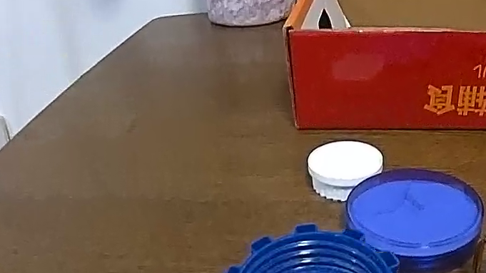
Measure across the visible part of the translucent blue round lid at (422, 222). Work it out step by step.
Real size ≈ 6.5 cm
Edges: (344, 222), (483, 222)
Size in the image = 483 − 344 = 139 px
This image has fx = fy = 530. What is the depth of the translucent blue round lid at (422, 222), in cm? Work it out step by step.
Depth = focal length × real size ÷ size in the image = 530 × 6.5 ÷ 139 = 24.8 cm
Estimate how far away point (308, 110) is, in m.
0.353
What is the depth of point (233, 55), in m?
0.513
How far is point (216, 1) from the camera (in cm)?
60.1
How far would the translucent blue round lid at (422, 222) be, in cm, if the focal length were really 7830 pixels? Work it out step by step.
Depth = focal length × real size ÷ size in the image = 7830 × 6.5 ÷ 139 = 366.2 cm
